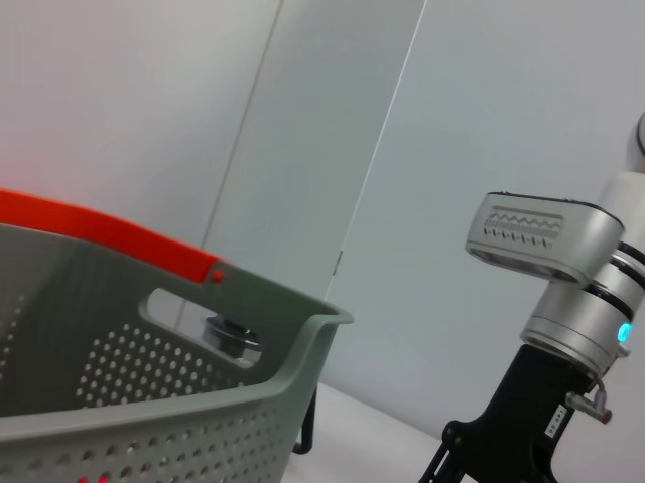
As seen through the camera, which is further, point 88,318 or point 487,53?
point 487,53

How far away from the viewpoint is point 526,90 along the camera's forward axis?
919 mm

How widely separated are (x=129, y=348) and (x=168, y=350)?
0.034 meters

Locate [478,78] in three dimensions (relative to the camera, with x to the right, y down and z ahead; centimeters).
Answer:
(24.8, -25.7, 94.8)

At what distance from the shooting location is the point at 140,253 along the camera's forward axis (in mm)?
471

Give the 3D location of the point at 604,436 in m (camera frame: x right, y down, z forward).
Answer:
(0.389, 0.258, 0.838)

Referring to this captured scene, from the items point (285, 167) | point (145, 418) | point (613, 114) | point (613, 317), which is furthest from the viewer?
point (613, 114)

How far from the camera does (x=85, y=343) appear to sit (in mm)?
473

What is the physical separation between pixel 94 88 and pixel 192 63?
110 millimetres

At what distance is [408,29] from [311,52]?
27.7 centimetres

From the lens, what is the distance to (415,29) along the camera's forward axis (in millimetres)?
978

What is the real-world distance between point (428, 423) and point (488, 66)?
55.1cm

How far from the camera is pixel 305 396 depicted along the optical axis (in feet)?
1.148

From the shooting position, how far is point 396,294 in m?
0.970

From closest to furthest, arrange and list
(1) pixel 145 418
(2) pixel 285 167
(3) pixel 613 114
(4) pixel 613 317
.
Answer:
(1) pixel 145 418 < (4) pixel 613 317 < (2) pixel 285 167 < (3) pixel 613 114

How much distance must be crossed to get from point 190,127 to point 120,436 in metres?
0.417

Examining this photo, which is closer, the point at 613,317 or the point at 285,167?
the point at 613,317

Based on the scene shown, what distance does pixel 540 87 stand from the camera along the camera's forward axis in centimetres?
91.1

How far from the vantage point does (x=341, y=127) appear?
0.850m

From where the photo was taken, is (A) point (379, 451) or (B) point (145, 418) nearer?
(B) point (145, 418)

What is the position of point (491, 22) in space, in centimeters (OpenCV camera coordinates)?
(26.7, -34.2, 94.7)

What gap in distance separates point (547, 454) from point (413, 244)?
566 millimetres

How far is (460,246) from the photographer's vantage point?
0.937 m
